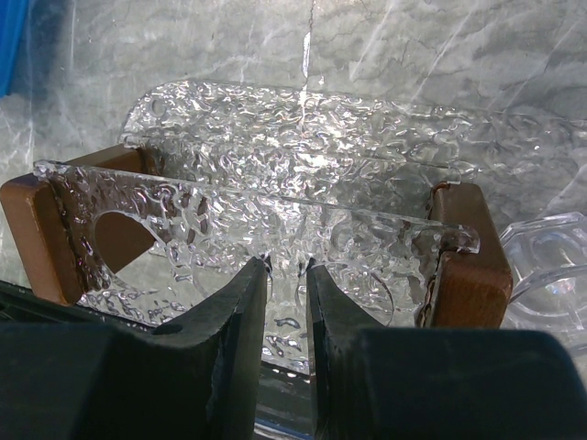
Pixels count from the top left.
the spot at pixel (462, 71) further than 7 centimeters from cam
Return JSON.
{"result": true}
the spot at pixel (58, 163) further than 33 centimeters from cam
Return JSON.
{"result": false}
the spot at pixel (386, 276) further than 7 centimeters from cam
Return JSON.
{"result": true}
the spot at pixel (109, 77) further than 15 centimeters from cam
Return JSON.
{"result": true}
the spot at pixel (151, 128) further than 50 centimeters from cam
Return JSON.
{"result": false}
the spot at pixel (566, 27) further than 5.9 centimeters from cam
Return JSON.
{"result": true}
